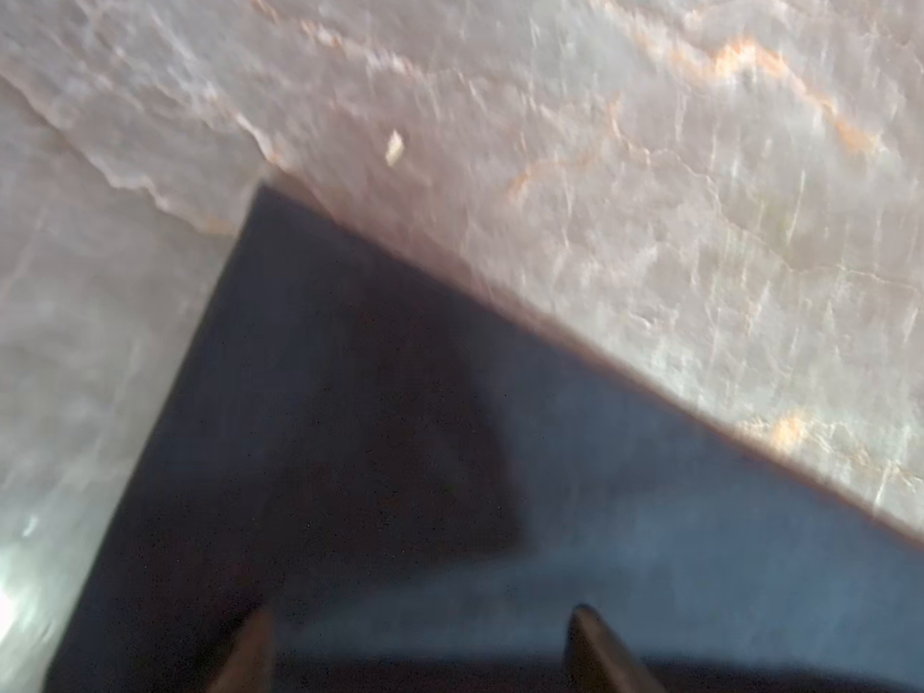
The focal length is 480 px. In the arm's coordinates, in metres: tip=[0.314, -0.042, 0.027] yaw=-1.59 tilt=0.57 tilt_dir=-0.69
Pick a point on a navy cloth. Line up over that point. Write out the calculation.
Navy cloth: at (402, 472)
Going straight down, the gripper lands at: (386, 597)
Gap right in the image ~ 0.003 m
Gap up in the image ~ 0.026 m
Image right, in the arm's axes = (cos(yaw), sin(yaw)) = (cos(-1.59), sin(-1.59)) = (-0.019, -1.000)
Image up, in the arm's axes = (-sin(yaw), cos(yaw)) = (1.000, -0.019)
Move = gap right * image right + gap up * image up = 0.003 * (-0.019, -1.000) + 0.026 * (1.000, -0.019) = (0.026, -0.003) m
New position = tip + move = (0.314, -0.042) + (0.026, -0.003) = (0.340, -0.045) m
Length of the move = sqrt(0.026**2 + (-0.003)**2) = 0.026 m
Lined up to begin with (within 0.02 m)? 0.026 >= 0.02, so no
